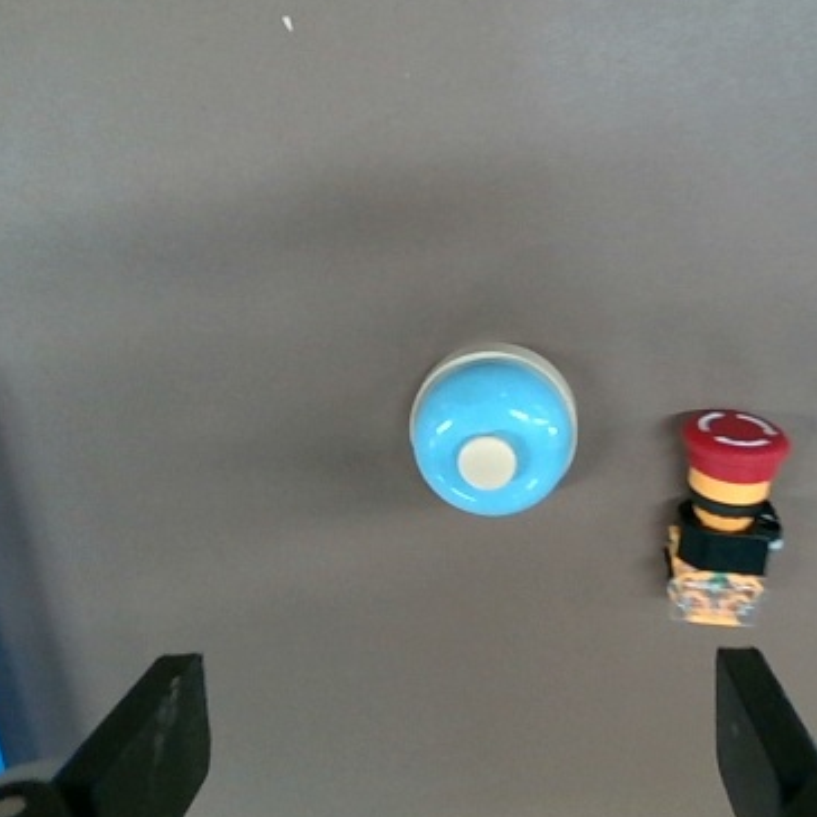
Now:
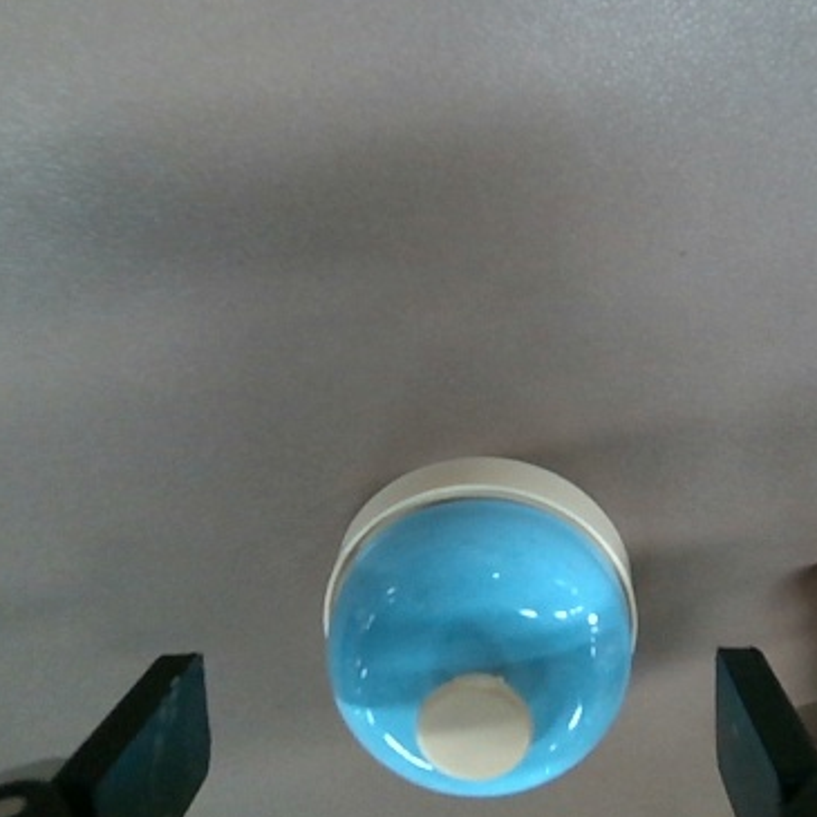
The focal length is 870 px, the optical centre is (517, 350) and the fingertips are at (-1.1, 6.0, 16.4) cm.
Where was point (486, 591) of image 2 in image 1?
[498, 401]
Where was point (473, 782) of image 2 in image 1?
[482, 492]
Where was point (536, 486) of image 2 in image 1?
[525, 356]
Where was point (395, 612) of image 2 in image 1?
[451, 407]
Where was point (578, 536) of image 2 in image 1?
[546, 380]
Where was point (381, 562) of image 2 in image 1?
[445, 386]
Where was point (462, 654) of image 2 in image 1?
[483, 428]
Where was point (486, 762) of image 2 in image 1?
[491, 478]
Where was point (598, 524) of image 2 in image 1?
[557, 379]
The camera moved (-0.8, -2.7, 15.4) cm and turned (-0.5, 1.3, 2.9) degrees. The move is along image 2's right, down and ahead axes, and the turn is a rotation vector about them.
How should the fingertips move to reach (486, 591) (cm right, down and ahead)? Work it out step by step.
Match in image 1: (498, 401)
Lens distortion: small
Corrected for the turn = (498, 401) rotated by (0.5, -1.3, -2.9) degrees = (481, 395)
Parallax in y = 395 - 591 = -196 px
Pixels from centre = 395 - 350 = 45 px
Depth = (focal length * move down - pixels from centre * move ahead) / parallax = (870 * (-2.7) - 45 * 15.4) / (-196) = (-2349 - 693) / (-196) = -3042 / (-196) = 15.5 cm
Right of the camera = (x - centre x) * depth / focal length = (486 - 517) * 15.5 / 870 = -0.6 cm
Down from the camera = (y - centre y) * depth / focal length = (591 - 350) * 15.5 / 870 = 4.3 cm
From the fingertips = (right, down, depth) - fingertips = (-0.6, 4.3, 15.5) - (-1.1, 6.0, 16.4) = (0.5, -1.7, -0.9) cm
Is that point where the fingertips would close? maybe
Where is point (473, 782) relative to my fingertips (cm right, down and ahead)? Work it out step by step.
Match in image 1: (482, 492)
Lens distortion: small
Corrected for the turn = (482, 492) rotated by (0.5, -1.3, -2.9) degrees = (469, 486)
Parallax in y = 486 - 782 = -296 px
Pixels from centre = 486 - 350 = 136 px
Depth = (focal length * move down - pixels from centre * move ahead) / parallax = (870 * (-2.7) - 136 * 15.4) / (-296) = (-2349 - 2094.4) / (-296) = -4443.4 / (-296) = 15.0 cm
Right of the camera = (x - centre x) * depth / focal length = (473 - 517) * 15.0 / 870 = -0.8 cm
Down from the camera = (y - centre y) * depth / focal length = (782 - 350) * 15.0 / 870 = 7.4 cm
From the fingertips = (right, down, depth) - fingertips = (-0.8, 7.4, 15.0) - (-1.1, 6.0, 16.4) = (0.3, 1.4, -1.4) cm
Is that point where the fingertips would close? maybe
